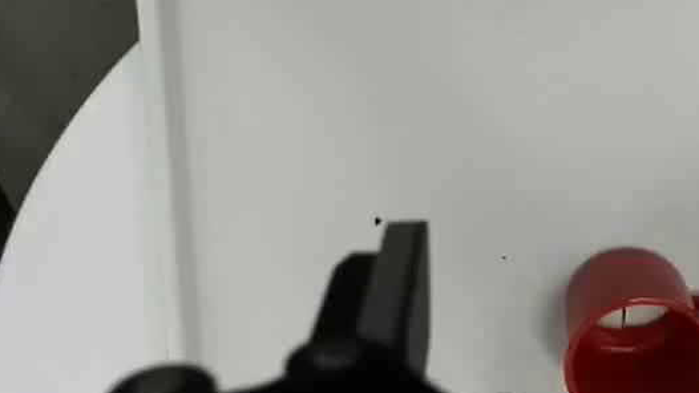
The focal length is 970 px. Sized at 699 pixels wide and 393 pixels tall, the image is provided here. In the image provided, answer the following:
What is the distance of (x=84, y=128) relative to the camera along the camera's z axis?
0.674m

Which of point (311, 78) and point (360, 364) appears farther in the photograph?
point (311, 78)

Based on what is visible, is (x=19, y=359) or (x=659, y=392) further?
(x=19, y=359)

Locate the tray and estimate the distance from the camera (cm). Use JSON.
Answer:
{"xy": [698, 248], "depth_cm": 60.3}

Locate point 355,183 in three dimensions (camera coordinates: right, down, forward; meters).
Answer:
(0.005, -0.008, 0.632)

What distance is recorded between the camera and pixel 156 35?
611 mm

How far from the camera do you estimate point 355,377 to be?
0.373 ft

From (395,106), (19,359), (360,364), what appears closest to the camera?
(360,364)

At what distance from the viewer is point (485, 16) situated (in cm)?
57.8

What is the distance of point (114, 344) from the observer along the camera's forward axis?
724mm

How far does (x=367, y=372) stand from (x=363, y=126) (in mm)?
507

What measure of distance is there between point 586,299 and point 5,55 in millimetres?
1292

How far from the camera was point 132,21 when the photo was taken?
159.3 centimetres

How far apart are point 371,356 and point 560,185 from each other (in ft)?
1.657

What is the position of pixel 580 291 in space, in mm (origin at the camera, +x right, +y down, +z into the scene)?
(147, 61, 613)

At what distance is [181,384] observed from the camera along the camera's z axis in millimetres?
112

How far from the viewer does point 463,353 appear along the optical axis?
661 millimetres

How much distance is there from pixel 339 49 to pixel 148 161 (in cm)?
15.6

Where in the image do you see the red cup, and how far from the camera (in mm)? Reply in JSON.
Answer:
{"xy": [633, 282], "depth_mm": 584}
